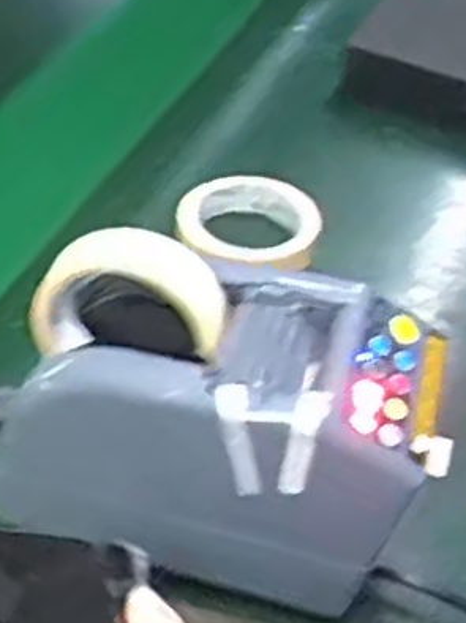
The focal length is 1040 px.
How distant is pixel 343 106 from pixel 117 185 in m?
0.238

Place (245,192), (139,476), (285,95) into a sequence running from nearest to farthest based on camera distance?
(139,476), (245,192), (285,95)

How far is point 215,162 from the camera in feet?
3.271

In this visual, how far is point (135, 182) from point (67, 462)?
0.562 m

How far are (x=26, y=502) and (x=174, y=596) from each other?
93 millimetres

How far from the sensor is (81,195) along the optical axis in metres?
1.462

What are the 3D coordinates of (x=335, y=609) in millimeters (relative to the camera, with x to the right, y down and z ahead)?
(53, 153, 520)

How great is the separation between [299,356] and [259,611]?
0.136 metres

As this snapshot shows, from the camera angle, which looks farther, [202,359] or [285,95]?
[285,95]

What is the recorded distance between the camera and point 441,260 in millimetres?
753

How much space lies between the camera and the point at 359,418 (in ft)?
1.518

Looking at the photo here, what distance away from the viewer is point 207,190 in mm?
787

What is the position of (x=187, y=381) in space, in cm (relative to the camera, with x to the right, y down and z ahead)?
(-2.1, 3.2, 46.7)

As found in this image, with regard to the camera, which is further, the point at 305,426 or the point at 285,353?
the point at 285,353

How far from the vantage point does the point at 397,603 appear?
546mm

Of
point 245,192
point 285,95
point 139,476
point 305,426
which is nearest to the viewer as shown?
point 305,426

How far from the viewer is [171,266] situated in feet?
1.563

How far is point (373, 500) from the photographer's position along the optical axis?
0.467 m

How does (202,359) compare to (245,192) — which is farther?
(245,192)

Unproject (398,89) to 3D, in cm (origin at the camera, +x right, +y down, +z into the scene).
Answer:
(13.8, -18.3, 88.9)

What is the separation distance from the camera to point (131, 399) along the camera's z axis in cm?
46.7

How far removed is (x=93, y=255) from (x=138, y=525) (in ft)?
0.452

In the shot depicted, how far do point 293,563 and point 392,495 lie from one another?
0.074 meters
